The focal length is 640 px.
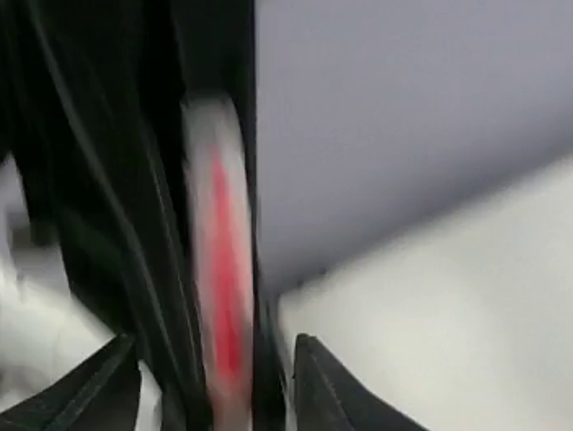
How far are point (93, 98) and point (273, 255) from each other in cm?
63.2

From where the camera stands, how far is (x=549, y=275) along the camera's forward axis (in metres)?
0.589

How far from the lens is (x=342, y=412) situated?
0.096m

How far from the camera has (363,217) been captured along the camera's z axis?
770mm

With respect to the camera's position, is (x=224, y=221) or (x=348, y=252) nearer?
(x=224, y=221)

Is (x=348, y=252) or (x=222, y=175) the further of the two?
(x=348, y=252)

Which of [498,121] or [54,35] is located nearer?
[54,35]

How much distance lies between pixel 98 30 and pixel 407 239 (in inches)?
23.47

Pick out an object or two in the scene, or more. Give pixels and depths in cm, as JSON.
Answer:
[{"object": "blurred pen", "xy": [226, 355], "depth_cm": 12.4}]

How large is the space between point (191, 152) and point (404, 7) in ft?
1.878

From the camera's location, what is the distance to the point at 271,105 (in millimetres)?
678

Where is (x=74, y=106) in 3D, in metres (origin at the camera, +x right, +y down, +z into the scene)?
(-0.047, -0.024, 0.140)

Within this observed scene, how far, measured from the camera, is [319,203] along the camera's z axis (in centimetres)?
74.7

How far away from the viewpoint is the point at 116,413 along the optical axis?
12.7 centimetres

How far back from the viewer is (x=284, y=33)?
0.646 metres

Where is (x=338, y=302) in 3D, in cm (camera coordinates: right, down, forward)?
(5.4, 9.3, 67.7)

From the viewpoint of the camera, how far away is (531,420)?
0.483 metres

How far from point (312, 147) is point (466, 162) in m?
0.186
